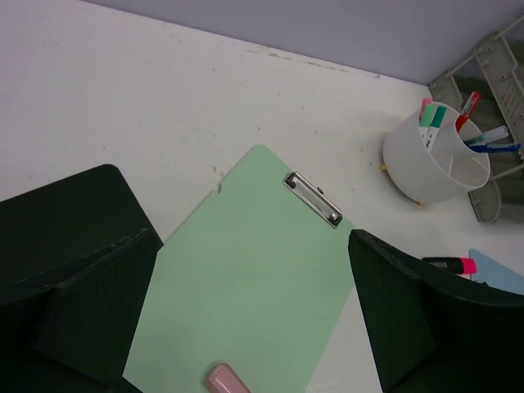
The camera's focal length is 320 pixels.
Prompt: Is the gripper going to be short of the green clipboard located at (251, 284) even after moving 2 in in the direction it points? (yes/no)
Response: yes

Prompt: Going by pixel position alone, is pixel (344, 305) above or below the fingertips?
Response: Pixel (344, 305) appears below the fingertips in the image.

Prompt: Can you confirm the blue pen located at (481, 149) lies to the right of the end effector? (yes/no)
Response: yes

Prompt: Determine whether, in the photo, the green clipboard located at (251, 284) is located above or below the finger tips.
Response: In the photo, the green clipboard located at (251, 284) is below the finger tips.

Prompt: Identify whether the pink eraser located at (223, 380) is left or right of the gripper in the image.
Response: Left, that's it.

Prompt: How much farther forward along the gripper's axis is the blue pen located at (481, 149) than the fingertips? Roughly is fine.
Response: 10 in from the fingertips.

